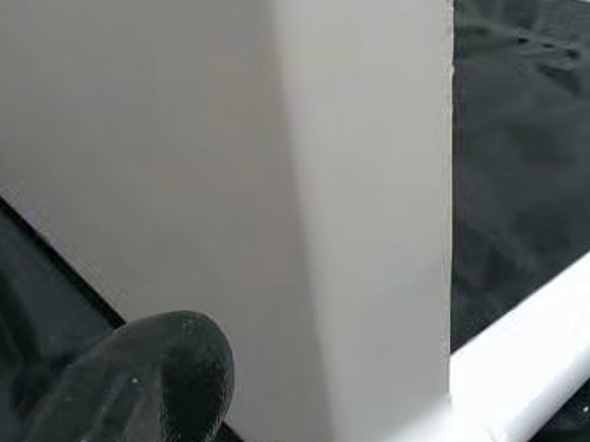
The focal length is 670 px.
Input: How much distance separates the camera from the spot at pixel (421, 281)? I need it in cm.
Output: 14.9 cm
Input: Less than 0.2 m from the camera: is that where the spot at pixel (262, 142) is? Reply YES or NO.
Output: YES
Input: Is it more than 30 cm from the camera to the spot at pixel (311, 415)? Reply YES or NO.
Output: NO
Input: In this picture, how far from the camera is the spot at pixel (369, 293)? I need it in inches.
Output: 5.6 in
